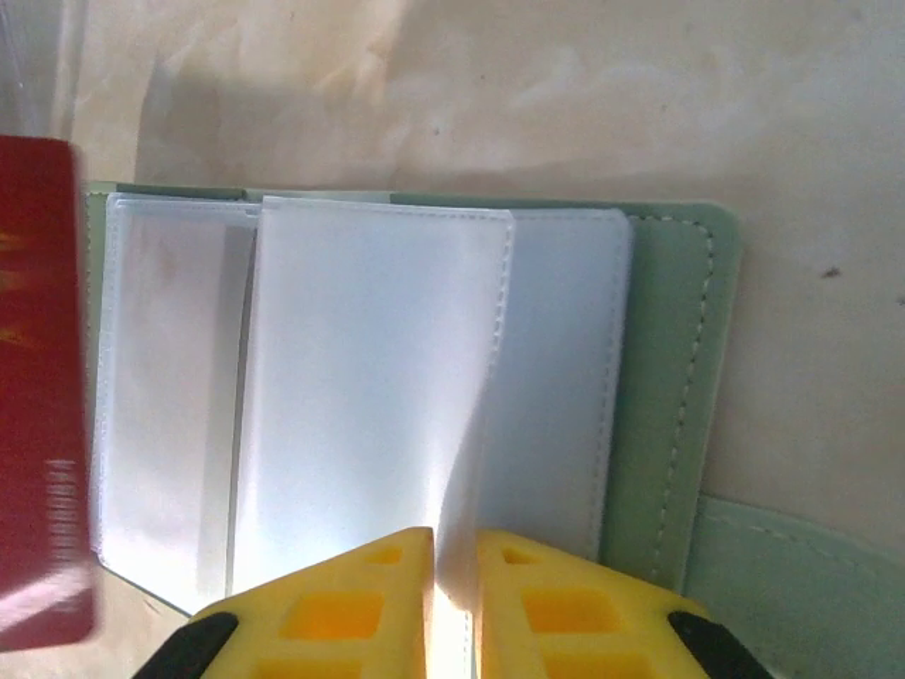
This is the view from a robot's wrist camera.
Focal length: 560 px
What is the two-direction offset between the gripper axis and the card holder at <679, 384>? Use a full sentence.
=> In the wrist camera view, aligning the jaws with the card holder at <679, 384> takes a move of 32 mm right and 33 mm up.
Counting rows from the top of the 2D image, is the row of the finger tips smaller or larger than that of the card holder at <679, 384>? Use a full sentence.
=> The row number is larger for the finger tips.
